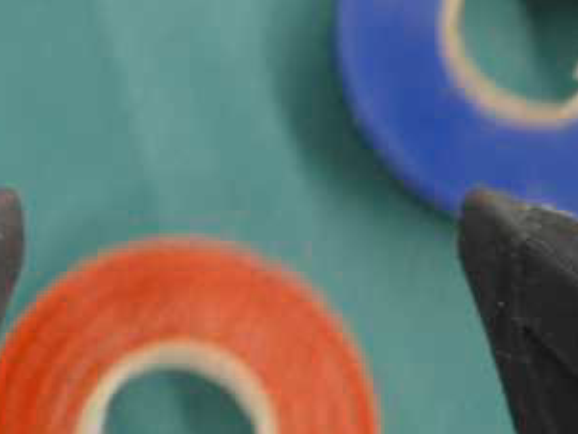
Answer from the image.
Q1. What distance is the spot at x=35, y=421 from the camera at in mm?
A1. roughly 221 millimetres

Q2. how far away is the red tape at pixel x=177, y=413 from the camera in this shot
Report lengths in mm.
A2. roughly 240 millimetres

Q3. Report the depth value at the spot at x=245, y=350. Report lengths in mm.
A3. roughly 224 millimetres

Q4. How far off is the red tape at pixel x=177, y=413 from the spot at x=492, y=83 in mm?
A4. roughly 91 millimetres

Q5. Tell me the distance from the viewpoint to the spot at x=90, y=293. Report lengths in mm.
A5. roughly 222 millimetres

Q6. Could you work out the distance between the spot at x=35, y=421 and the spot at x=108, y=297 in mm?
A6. roughly 26 millimetres

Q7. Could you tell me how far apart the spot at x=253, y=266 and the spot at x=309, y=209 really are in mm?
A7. roughly 24 millimetres

